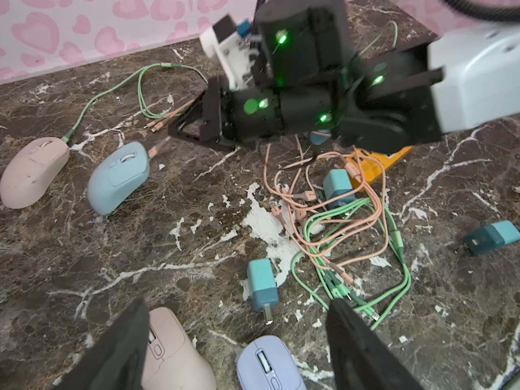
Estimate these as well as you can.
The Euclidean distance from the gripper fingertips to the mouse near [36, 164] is 40.5 cm.
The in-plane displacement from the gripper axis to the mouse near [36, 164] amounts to 28.4 cm left and 9.2 cm down.
